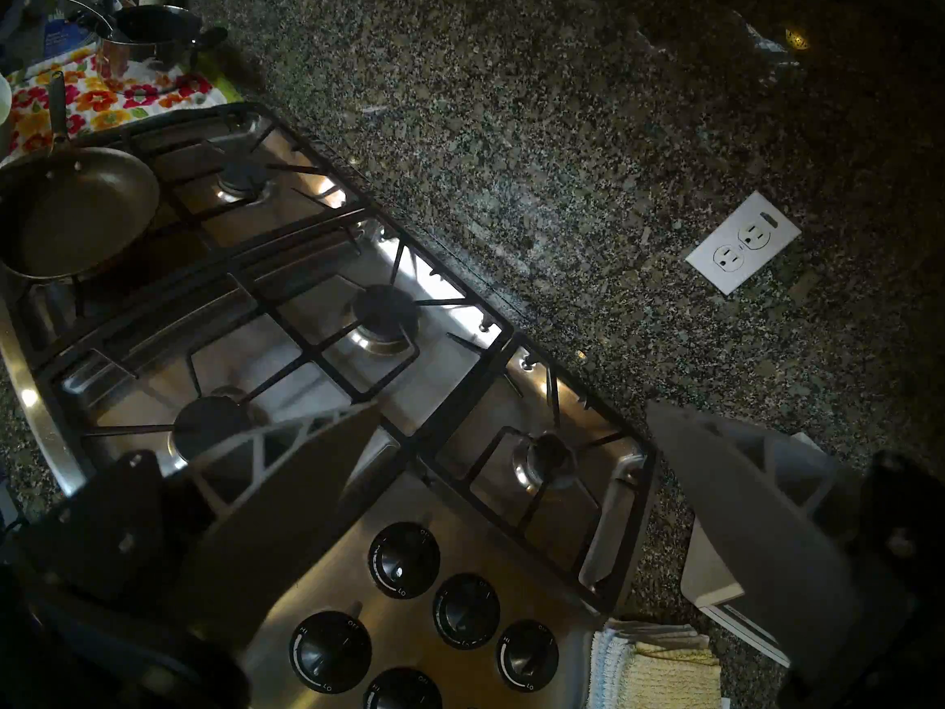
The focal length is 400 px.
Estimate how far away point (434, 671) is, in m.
0.293
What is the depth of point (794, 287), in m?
0.428
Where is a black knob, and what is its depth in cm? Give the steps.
Location: (403, 560)
Edge pixels: (404, 521), (404, 599)
Size in pixels = 599 - 521 = 78 px
True size ≈ 6.8 cm
Distance = focal length * true size / size in pixels = 400 * 6.8 / 78 = 34.9 cm
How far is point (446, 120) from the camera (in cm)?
54.9
